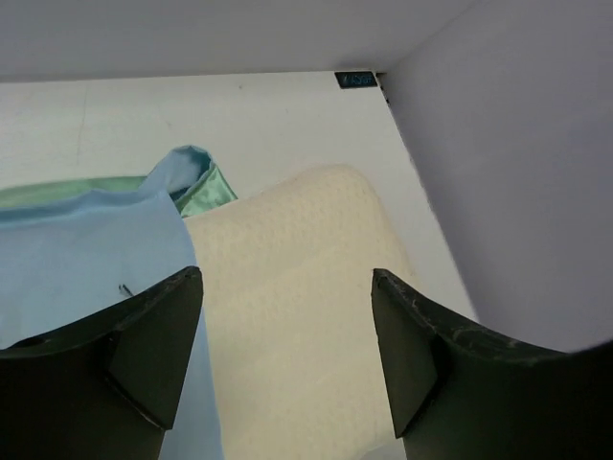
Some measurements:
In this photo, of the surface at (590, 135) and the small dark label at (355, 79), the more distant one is the small dark label at (355, 79).
